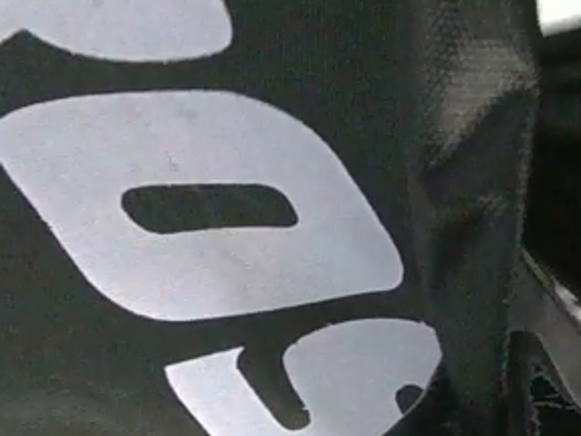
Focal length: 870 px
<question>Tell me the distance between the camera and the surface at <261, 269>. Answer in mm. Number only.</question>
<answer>219</answer>
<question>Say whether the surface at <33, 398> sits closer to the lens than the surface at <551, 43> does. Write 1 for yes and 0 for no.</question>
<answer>0</answer>
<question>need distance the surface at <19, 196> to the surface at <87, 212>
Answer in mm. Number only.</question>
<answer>14</answer>
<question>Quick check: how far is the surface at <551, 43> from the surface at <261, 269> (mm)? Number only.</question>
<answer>109</answer>
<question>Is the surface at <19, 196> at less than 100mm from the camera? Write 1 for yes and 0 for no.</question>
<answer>0</answer>
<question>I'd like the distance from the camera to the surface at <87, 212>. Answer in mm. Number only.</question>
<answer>215</answer>
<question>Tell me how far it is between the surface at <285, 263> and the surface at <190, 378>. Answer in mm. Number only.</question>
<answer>39</answer>
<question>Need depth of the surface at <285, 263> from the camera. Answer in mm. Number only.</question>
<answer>218</answer>
